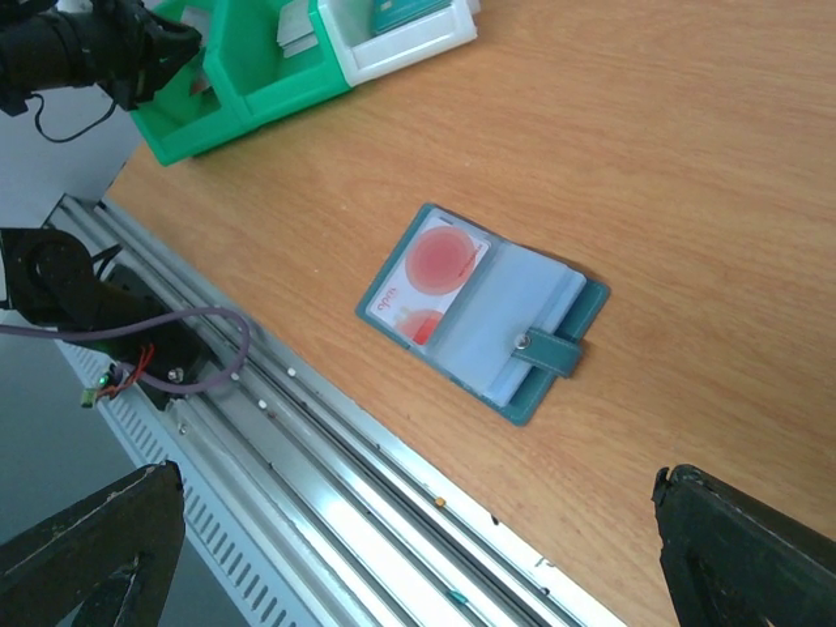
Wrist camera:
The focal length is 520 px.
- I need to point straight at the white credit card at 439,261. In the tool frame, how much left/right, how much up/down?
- 15 mm right / 58 mm down.
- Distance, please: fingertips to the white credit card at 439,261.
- 282 mm.
